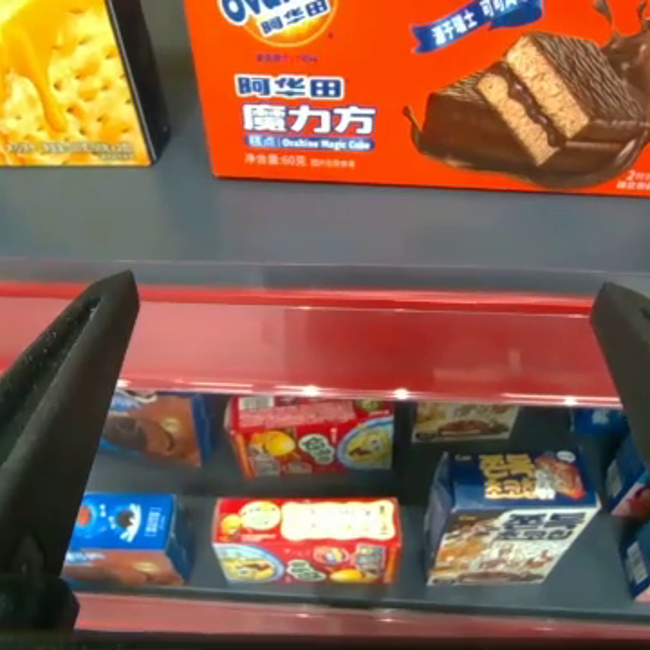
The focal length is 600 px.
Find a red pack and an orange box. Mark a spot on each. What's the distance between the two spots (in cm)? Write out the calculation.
Red pack: pixel (287, 540), depth: about 46.8 cm
Orange box: pixel (531, 96), depth: about 21.6 cm
Gap across the image: about 26.9 cm
Depth gap = 46.8 - 21.6 = 25.2 cm
Total distance = sqrt(gap across the image^2 + depth gap^2) = sqrt(26.9^2 + 25.2^2) = 36.9 cm
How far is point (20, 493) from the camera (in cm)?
7.8
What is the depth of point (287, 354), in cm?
21.7
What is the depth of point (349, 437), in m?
0.549
